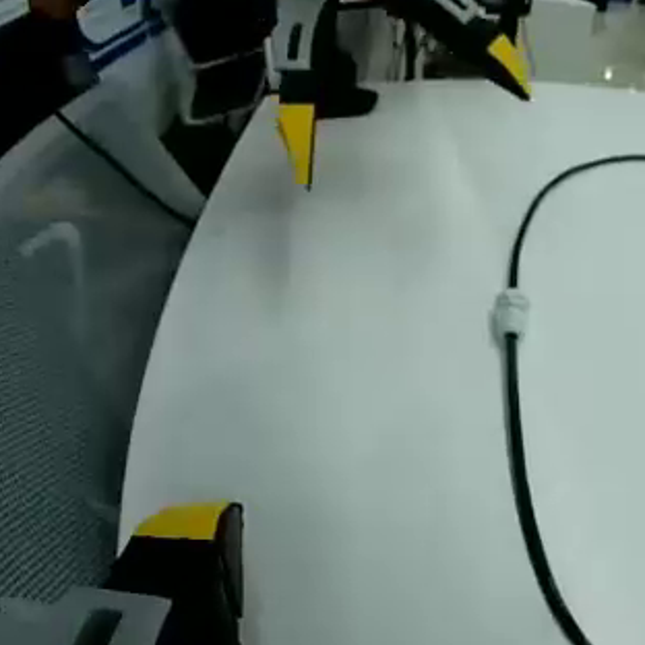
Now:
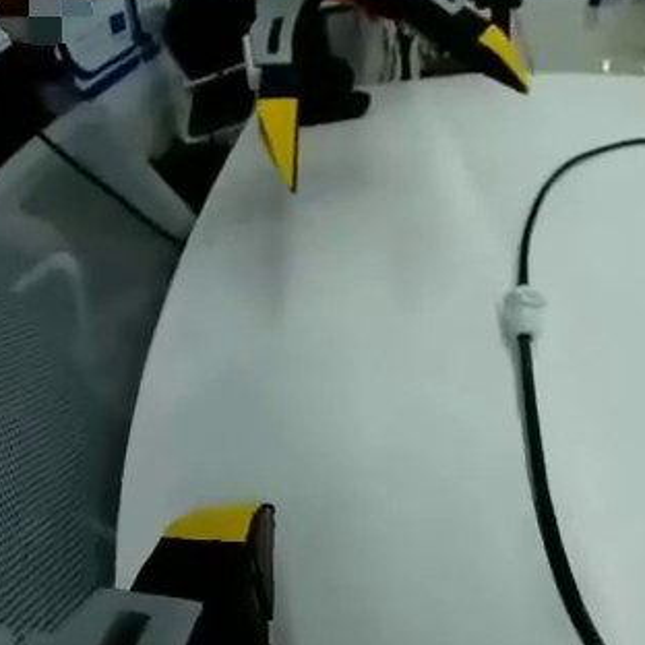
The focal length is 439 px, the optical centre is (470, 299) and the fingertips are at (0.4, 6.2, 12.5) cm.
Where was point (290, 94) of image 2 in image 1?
[308, 99]
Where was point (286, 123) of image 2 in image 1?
[303, 127]
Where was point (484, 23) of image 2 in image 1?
[493, 32]
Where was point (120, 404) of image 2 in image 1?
[121, 382]
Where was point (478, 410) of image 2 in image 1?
[466, 404]
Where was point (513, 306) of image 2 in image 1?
[502, 307]
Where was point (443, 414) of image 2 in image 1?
[433, 406]
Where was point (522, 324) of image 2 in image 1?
[509, 324]
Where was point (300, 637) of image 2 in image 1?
[272, 631]
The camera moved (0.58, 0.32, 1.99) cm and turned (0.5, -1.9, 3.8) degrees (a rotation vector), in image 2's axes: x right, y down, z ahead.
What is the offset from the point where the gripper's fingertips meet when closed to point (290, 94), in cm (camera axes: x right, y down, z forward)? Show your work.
In image 1: (308, 99)
Lens distortion: too large to triangulate
Depth by eye ≈ 19.7 cm
Right of the camera ≈ -9.4 cm
Down from the camera ≈ -10.8 cm
From the fingertips = (right, down, depth) − fingertips = (-9.4, -10.8, 19.7) − (0.4, 6.2, 12.5) = (-9.8, -17.0, 7.2) cm
If I closed now, would that point be between the fingertips? no
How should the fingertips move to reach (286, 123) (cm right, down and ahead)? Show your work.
In image 1: (303, 127)
Lens distortion: too large to triangulate
Depth by eye ≈ 19.7 cm
Right of the camera ≈ -9.4 cm
Down from the camera ≈ -9.0 cm
From the fingertips = (right, down, depth) − fingertips = (-9.4, -9.0, 19.7) − (0.4, 6.2, 12.5) = (-9.8, -15.2, 7.2) cm
If I closed now, would that point be between the fingertips? no
